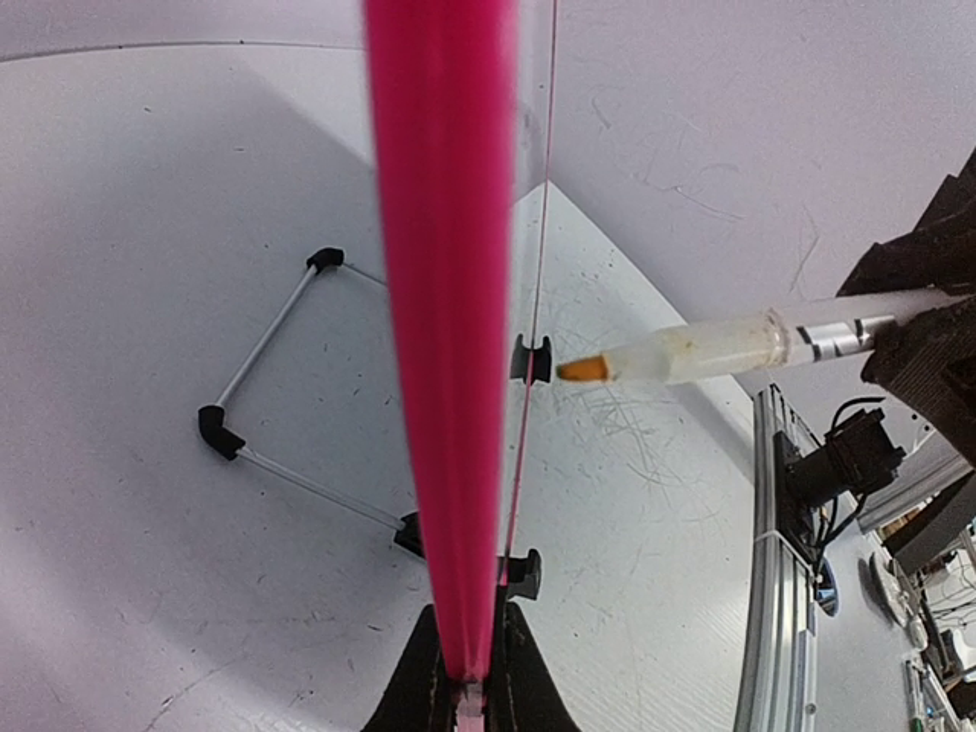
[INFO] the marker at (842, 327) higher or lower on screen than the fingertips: higher
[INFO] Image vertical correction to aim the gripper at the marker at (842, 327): up
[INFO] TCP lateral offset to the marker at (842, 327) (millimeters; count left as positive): -60
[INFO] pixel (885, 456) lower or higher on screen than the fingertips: higher
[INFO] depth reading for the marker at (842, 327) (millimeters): 71
